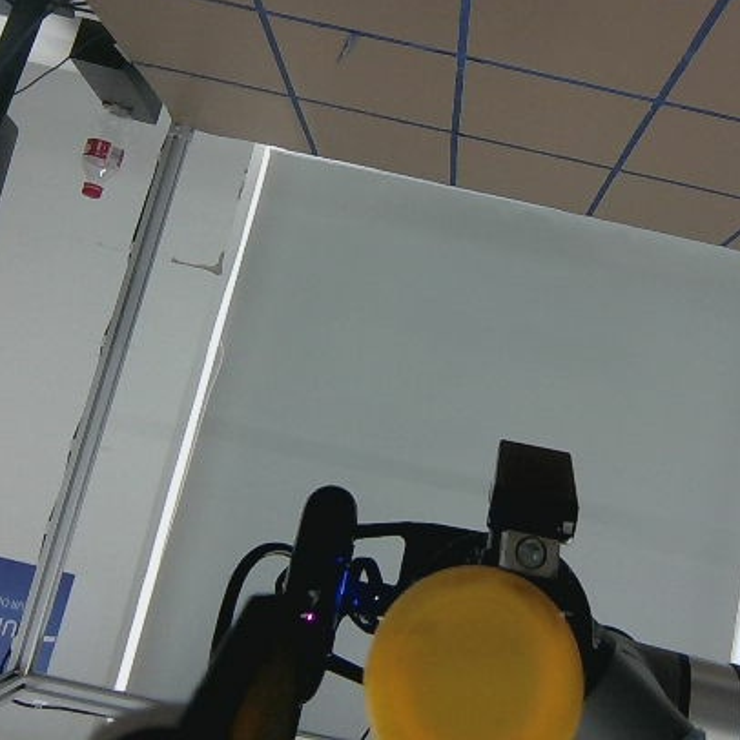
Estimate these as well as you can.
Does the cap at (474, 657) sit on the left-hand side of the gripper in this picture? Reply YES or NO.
YES
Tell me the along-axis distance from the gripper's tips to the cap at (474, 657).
About 0.135 m
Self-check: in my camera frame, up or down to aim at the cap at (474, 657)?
Down
